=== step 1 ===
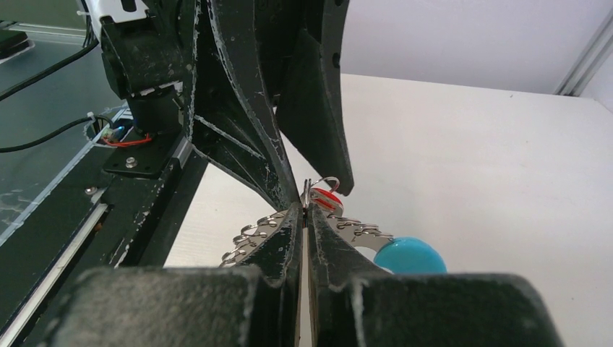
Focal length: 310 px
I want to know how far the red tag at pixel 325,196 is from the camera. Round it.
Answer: 18 centimetres
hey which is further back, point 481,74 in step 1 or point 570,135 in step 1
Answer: point 481,74 in step 1
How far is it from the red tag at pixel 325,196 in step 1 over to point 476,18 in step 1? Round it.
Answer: 61 centimetres
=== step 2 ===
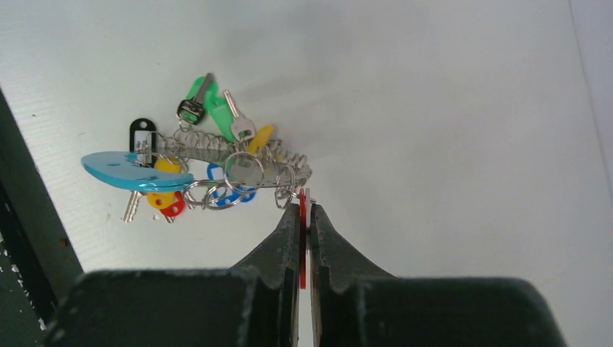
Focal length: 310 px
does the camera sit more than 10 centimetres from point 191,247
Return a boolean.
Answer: true
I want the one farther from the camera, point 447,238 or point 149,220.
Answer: point 447,238
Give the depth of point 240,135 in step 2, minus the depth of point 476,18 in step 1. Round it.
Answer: -29 centimetres
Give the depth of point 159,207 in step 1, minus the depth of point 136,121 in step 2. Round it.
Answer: 8 centimetres
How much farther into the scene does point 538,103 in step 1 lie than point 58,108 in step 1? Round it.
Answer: 12 centimetres
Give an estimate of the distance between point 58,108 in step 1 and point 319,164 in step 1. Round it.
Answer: 48 centimetres
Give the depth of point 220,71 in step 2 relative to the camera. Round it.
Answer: 30 centimetres
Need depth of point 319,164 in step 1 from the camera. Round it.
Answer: 19 centimetres
